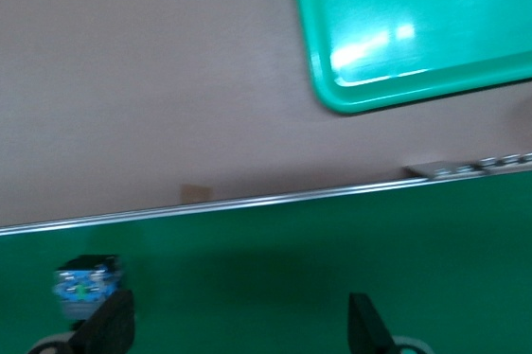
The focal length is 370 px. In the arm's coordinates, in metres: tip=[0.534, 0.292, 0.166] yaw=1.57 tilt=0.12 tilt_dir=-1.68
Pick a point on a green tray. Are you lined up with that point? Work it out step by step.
Green tray: pixel (410, 21)
Going straight down, the gripper lands at: (269, 238)
Offset right in the picture ≈ 0.110 m
Offset up in the picture ≈ 0.165 m
Picture right, in the arm's axes = (cos(yaw), sin(yaw)) = (cos(1.57), sin(1.57)) = (0.001, 1.000)
Picture up, in the arm's axes = (-sin(yaw), cos(yaw)) = (-1.000, 0.001)
Move = offset right × picture right + offset up × picture up = 0.110 × (0.001, 1.000) + 0.165 × (-1.000, 0.001) = (-0.165, 0.110) m
New position = tip + move = (0.534, 0.292) + (-0.165, 0.110) = (0.369, 0.402) m
Distance to move = √((-0.165)² + 0.110²) = 0.198 m
Lined up (within 0.02 m)? 0.198 ≥ 0.02, so no
